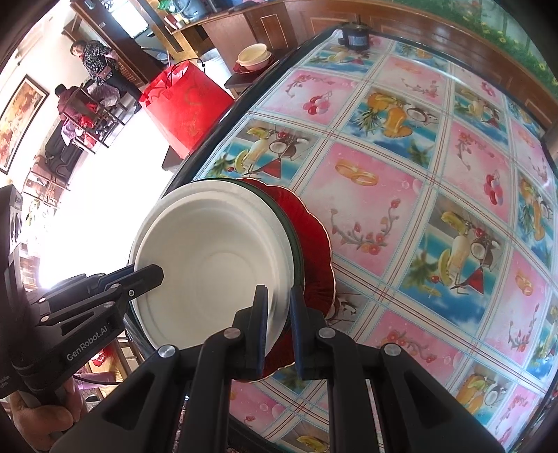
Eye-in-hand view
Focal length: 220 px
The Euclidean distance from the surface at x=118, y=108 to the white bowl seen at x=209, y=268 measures 377.2 cm.
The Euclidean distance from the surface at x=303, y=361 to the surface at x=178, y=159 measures 83.4 cm.
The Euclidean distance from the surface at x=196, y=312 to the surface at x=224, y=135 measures 26.8 cm.
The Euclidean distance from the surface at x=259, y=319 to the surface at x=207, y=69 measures 194.0 cm.
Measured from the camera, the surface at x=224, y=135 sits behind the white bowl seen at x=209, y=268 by 13.8 cm.
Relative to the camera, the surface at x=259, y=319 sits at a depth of 9.0 cm.
